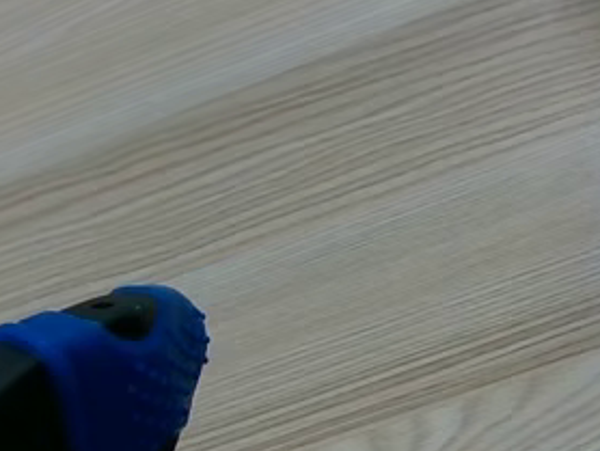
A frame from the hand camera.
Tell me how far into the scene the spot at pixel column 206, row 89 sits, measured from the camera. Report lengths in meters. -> 0.393
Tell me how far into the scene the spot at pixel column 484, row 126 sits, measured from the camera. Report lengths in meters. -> 0.324
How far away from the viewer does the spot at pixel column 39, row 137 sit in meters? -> 0.421
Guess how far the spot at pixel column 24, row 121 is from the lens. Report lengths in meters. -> 0.430
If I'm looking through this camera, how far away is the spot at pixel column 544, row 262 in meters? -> 0.287
